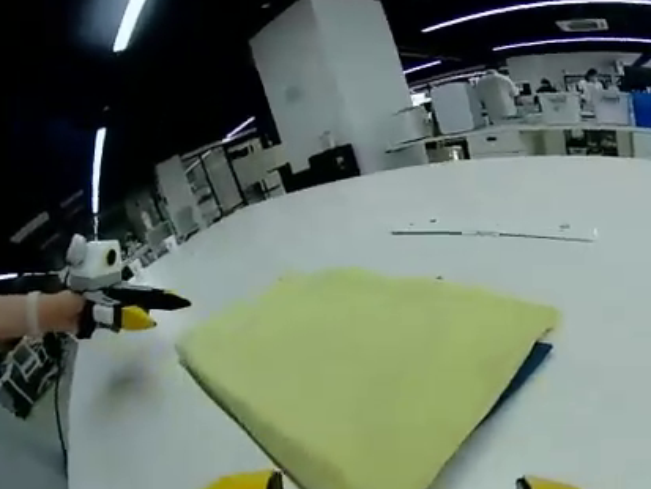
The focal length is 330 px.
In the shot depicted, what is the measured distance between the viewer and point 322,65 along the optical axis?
2.620 meters

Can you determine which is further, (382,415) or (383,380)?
(383,380)

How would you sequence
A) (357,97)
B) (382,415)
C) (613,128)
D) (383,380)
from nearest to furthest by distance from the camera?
(382,415), (383,380), (613,128), (357,97)

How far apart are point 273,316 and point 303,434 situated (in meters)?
0.194

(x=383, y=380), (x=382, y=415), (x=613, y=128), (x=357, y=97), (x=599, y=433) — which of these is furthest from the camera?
(x=357, y=97)

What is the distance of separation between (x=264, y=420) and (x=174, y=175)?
6169 mm

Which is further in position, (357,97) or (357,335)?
(357,97)

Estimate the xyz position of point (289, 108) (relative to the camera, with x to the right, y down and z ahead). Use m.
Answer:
(-0.397, -1.341, 3.059)

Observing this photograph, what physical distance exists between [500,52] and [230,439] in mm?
7098

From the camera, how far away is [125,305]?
0.365 metres

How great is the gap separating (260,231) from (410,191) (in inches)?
17.06

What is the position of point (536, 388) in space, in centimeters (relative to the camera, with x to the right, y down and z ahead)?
(12.1, 8.0, 14.9)

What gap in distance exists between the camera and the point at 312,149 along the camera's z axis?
3022 millimetres

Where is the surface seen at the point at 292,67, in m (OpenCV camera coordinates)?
(-0.386, -1.701, 2.846)

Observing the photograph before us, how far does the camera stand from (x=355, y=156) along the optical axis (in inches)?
107.66

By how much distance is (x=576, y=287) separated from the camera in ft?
0.722

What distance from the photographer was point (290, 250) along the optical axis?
0.625m

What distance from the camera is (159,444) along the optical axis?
230 mm

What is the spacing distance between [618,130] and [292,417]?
2.223 metres

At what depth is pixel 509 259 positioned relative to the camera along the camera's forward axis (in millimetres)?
304

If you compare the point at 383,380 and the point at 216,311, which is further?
the point at 216,311

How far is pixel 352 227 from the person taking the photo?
612 mm

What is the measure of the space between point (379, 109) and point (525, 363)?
296.7 centimetres
